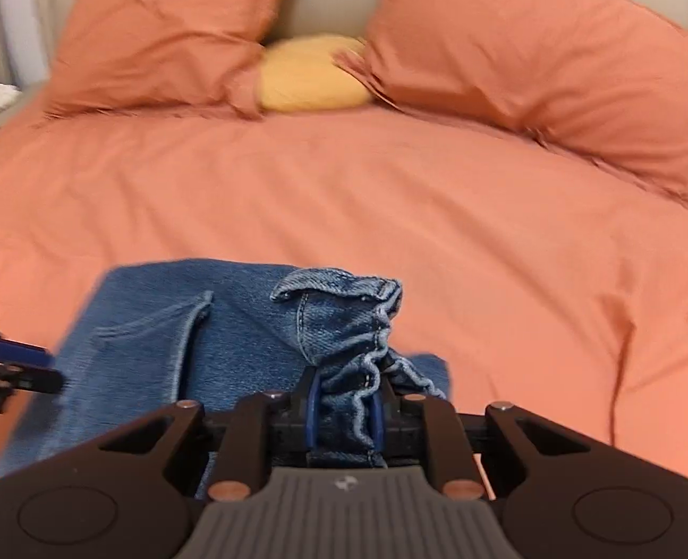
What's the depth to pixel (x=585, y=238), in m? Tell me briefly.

Looks like 0.393 m.

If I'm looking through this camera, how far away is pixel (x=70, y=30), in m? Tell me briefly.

Pixel (x=70, y=30) sits about 0.639 m away.

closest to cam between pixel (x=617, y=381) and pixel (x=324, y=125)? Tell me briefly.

Going with pixel (x=617, y=381).

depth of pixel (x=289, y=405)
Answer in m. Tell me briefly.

I'd estimate 0.098 m.

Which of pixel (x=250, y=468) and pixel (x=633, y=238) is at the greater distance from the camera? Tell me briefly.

Pixel (x=633, y=238) lies farther out.

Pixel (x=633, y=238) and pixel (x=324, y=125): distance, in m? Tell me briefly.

Best guess: 0.466 m.

